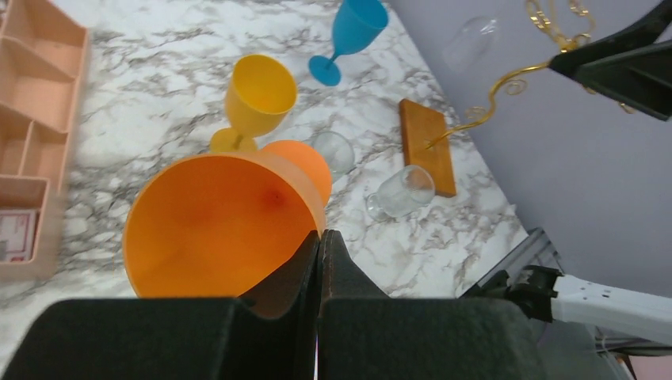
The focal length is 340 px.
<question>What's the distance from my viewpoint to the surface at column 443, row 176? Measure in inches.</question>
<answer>28.7 inches</answer>
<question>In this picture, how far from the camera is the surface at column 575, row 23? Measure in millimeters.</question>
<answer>674 millimeters</answer>
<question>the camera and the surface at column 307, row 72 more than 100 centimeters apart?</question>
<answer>No</answer>
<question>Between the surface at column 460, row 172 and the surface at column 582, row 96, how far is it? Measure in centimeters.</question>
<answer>28.8 centimeters</answer>
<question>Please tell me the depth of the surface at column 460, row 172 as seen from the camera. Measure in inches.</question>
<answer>31.2 inches</answer>
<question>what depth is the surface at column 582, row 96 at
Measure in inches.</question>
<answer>27.9 inches</answer>
